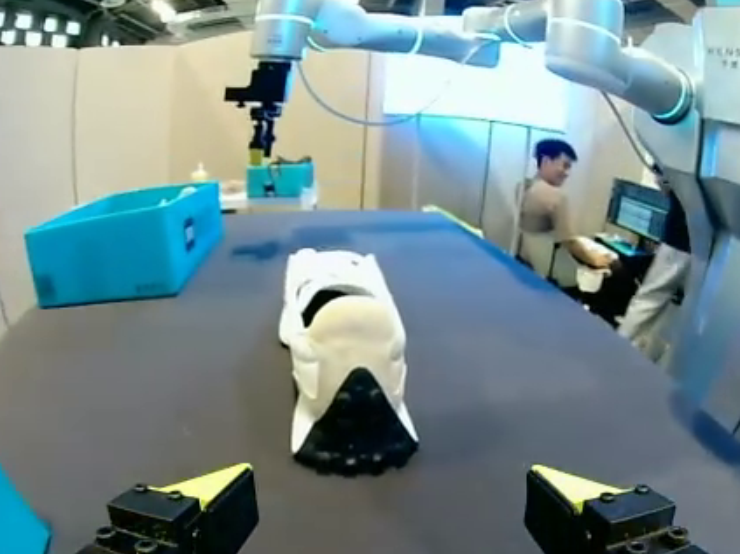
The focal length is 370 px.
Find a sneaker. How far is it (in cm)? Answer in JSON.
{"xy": [342, 343], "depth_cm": 21.9}
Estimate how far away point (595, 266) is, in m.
1.99
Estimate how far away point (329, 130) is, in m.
2.17
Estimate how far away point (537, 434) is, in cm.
29.5
